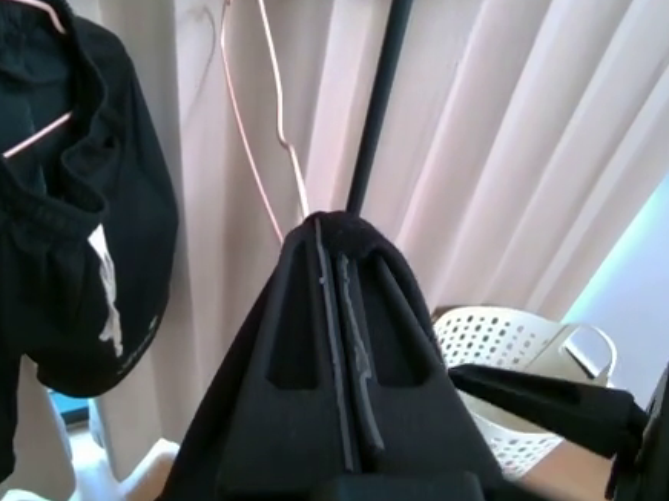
Question: Judge whether the surface at column 464, row 235 lies more than 0.6 m away from the camera.
Answer: Yes

Question: Of the surface at column 450, row 279 and the surface at column 556, row 281, which sits deeper in the scene?
Answer: The surface at column 556, row 281

Question: How far into the scene is the surface at column 553, row 244, counting from the camera?
Answer: 1.3 m

Question: The surface at column 464, row 235 is how far from the surface at column 540, row 216?
Answer: 0.2 m

Question: Okay, the surface at column 494, row 183 versus the surface at column 540, row 216: which one's closer to the camera?
Answer: The surface at column 494, row 183

Question: Depth estimate for the surface at column 479, row 219, please.
Answer: 1.1 m

